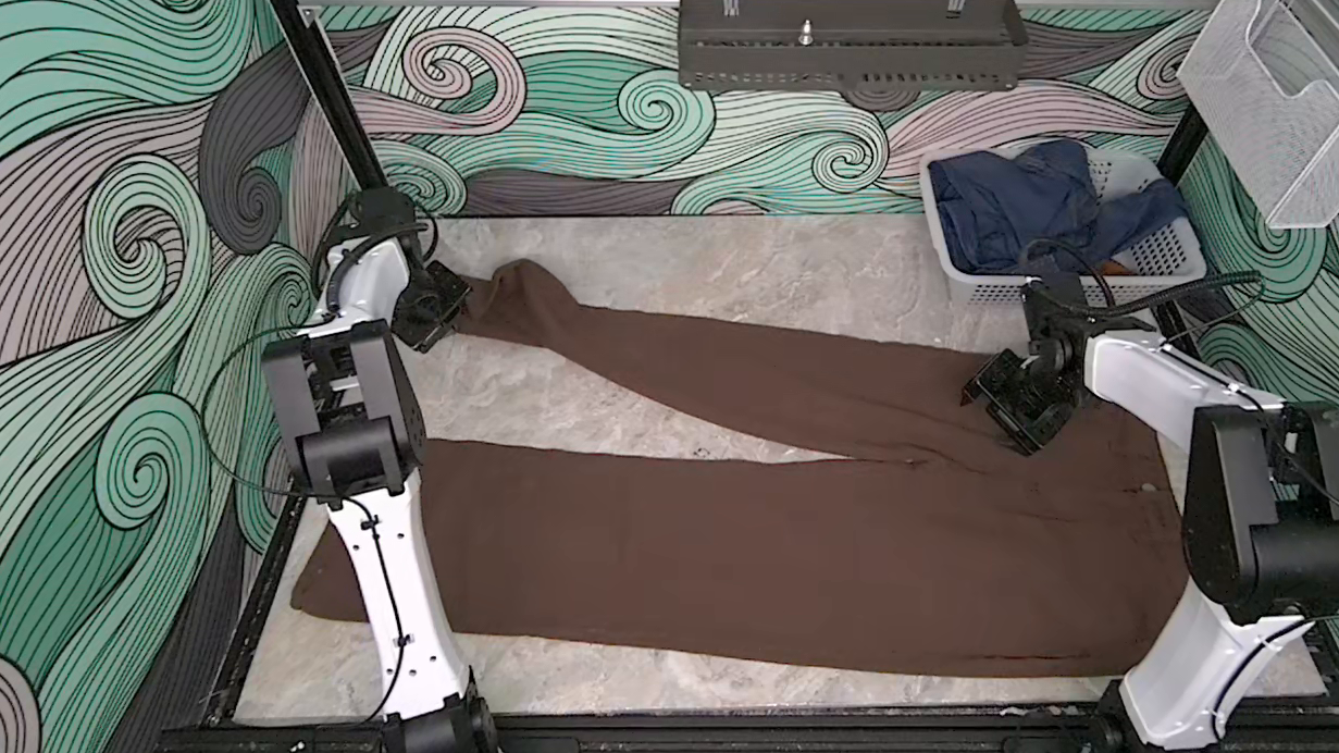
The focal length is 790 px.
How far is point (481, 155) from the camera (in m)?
1.192
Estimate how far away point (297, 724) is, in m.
0.785
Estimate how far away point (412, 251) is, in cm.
82.4
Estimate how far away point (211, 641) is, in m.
0.850
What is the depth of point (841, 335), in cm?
111.1
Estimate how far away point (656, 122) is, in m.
1.162
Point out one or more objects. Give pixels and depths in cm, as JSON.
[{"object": "blue denim trousers", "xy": [1033, 208], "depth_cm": 114.8}]
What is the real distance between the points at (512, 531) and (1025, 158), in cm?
88.8
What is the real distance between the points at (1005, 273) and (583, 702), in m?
0.738
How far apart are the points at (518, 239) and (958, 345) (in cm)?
67.9
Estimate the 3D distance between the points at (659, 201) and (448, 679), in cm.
77.2
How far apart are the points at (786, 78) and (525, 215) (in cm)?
48.2
